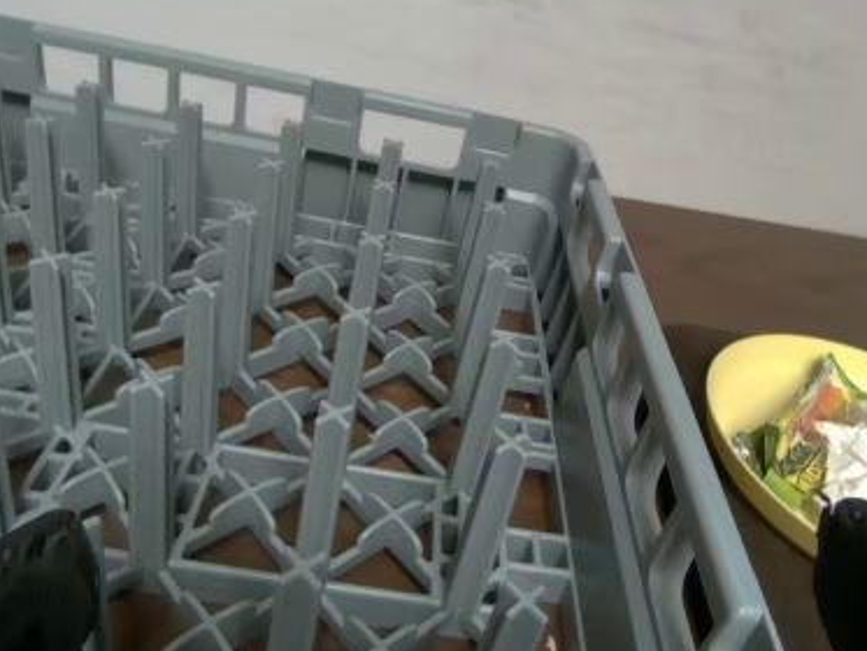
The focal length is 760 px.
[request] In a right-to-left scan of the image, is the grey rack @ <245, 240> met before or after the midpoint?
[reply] after
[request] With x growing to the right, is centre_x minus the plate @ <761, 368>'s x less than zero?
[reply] yes
